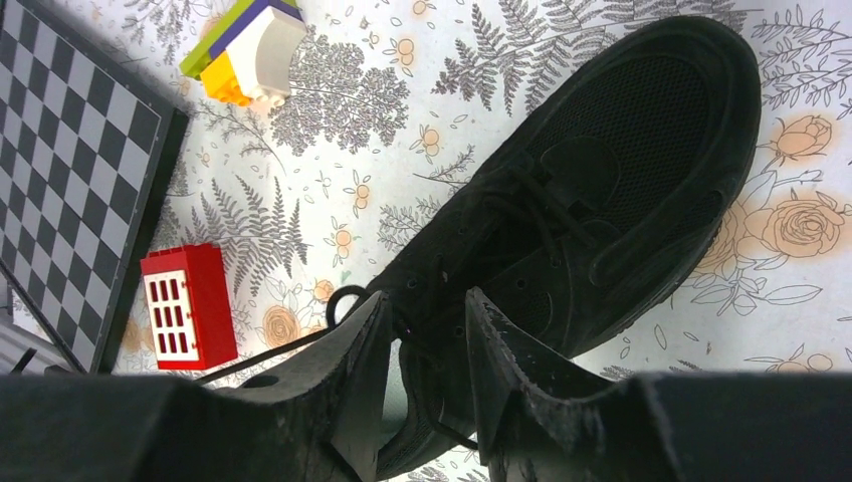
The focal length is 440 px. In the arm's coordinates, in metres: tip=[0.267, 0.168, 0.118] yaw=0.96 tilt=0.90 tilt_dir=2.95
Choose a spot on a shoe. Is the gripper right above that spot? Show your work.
Shoe: pixel (578, 225)
Going straight down, the gripper lands at: (465, 284)
Offset right in the picture ~ 0.042 m
Offset up in the picture ~ 0.024 m
Picture right, in the arm's axes = (cos(yaw), sin(yaw)) = (cos(0.96), sin(0.96)) = (0.574, 0.819)
Picture up, in the arm's axes = (-sin(yaw), cos(yaw)) = (-0.819, 0.574)
Move = offset right * picture right + offset up * picture up = 0.042 * (0.574, 0.819) + 0.024 * (-0.819, 0.574) = (0.004, 0.048) m
Target = tip + move = (0.267, 0.168) + (0.004, 0.048) = (0.271, 0.216) m
Length of the move = sqrt(0.004**2 + 0.048**2) = 0.048 m
Lined up (within 0.02 m)? 0.048 >= 0.02, so no
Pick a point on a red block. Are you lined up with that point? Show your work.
Red block: pixel (185, 281)
Going straight down, the gripper lands at: (465, 284)
Offset right in the picture ~ -0.258 m
Offset up in the picture ~ -0.023 m
Picture right, in the arm's axes = (cos(yaw), sin(yaw)) = (cos(0.96), sin(0.96)) = (0.574, 0.819)
Picture up, in the arm's axes = (-sin(yaw), cos(yaw)) = (-0.819, 0.574)
Move = offset right * picture right + offset up * picture up = -0.258 * (0.574, 0.819) + (-0.023) * (-0.819, 0.574) = (-0.129, -0.225) m
Target = tip + move = (0.267, 0.168) + (-0.129, -0.225) = (0.138, -0.057) m
Length of the move = sqrt((-0.129)**2 + (-0.225)**2) = 0.259 m
Lined up (within 0.02 m)? 0.259 >= 0.02, so no
